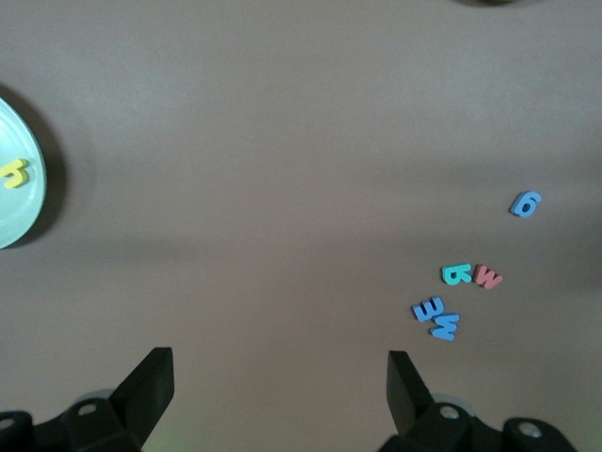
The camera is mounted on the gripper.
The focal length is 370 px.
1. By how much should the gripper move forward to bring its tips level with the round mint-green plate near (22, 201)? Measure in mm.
263
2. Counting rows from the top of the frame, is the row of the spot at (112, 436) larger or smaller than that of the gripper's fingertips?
larger
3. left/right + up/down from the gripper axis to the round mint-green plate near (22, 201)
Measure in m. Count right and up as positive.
-0.318, 0.072
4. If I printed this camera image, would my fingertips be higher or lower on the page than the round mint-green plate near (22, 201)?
lower
